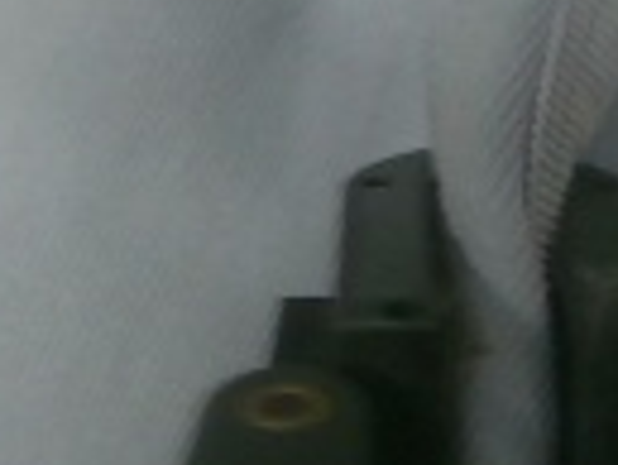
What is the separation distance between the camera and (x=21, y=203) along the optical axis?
0.411ft

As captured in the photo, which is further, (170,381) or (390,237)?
(170,381)

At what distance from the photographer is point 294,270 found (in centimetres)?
11.2

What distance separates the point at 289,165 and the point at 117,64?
2.8 cm

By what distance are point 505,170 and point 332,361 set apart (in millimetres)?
26

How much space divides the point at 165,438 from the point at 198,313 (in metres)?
0.013

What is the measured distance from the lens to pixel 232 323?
11.1 centimetres

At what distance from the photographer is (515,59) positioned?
0.093 metres

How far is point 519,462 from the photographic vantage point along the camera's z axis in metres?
0.081

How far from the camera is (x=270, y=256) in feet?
0.372

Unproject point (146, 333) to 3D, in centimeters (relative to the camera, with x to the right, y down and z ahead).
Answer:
(-1.7, 1.1, 11.3)

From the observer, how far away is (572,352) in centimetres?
7.9

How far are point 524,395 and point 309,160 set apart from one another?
0.044m

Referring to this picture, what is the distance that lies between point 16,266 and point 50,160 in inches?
0.54

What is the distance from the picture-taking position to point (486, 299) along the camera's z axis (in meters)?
0.087

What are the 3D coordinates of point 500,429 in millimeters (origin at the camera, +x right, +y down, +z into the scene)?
(15, 15, 82)

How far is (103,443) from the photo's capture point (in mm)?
110

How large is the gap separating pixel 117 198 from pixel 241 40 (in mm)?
24

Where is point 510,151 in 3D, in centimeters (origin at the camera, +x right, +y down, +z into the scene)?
(1.8, -0.7, 9.1)
